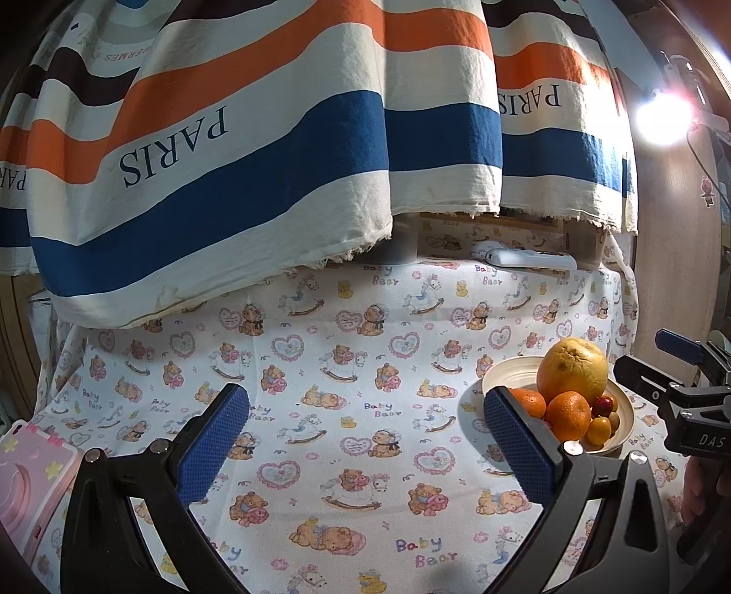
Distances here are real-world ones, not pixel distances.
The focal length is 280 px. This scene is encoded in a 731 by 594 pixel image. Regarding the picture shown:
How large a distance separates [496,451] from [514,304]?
0.627ft

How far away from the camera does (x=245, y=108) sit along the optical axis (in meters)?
0.19

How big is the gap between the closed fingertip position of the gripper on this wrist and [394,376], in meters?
0.20

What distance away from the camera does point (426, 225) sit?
416mm

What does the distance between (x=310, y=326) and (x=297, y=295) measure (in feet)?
0.12

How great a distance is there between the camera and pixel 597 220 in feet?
0.81

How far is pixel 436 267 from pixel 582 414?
220mm

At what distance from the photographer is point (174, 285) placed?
20.7 cm

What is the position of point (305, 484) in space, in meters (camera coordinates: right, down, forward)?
(-0.046, 0.141, 0.185)

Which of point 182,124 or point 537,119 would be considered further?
point 537,119

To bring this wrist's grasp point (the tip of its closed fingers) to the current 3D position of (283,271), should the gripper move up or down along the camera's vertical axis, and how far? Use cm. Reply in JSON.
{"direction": "up", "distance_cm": 6.1}

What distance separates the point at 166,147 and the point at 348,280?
23.9 cm

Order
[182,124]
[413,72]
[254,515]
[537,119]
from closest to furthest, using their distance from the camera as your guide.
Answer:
1. [254,515]
2. [182,124]
3. [413,72]
4. [537,119]

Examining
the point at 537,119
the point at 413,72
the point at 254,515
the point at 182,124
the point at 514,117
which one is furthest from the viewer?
the point at 514,117

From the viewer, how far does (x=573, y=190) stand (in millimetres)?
250

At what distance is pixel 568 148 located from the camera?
235 millimetres

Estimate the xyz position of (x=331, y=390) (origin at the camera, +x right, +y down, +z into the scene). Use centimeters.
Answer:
(-3.7, 9.8, 30.7)

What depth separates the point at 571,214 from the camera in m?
0.26

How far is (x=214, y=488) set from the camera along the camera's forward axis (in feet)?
0.54

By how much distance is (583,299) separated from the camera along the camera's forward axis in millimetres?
348

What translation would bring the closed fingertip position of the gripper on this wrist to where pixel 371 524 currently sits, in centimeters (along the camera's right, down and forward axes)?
(0.5, 11.7, 2.0)

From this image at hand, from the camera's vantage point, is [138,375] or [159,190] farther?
[138,375]

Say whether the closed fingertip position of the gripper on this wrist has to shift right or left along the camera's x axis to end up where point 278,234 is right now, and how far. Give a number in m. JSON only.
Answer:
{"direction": "left", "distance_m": 0.066}

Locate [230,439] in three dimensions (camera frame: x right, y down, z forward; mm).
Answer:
(-50, 50, 87)

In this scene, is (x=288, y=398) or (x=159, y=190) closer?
(x=159, y=190)

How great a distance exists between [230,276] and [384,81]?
23.3cm

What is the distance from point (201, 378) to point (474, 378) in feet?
1.10
